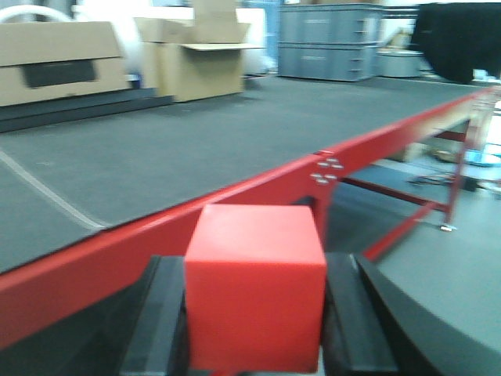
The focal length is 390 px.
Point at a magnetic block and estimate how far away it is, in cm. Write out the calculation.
Position in the image: (254, 262)
Endpoints: (186, 287), (324, 289)
Apparent span = sqrt((324 - 186)**2 + (289 - 287)**2) = 138 px
Real span ~ 3.4 cm
Depth = focal length * real span / apparent span = 390 * 3.4 / 138 = 9.6 cm
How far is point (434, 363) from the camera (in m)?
0.065
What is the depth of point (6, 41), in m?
1.148
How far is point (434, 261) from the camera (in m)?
1.698
